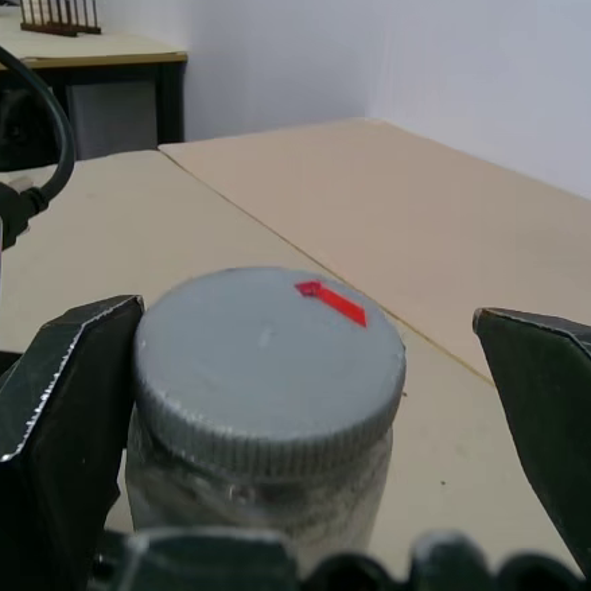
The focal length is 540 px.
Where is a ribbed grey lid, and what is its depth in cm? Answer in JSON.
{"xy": [261, 383], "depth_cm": 7.7}
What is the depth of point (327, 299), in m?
0.097
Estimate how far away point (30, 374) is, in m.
0.067
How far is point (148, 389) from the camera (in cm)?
7.7
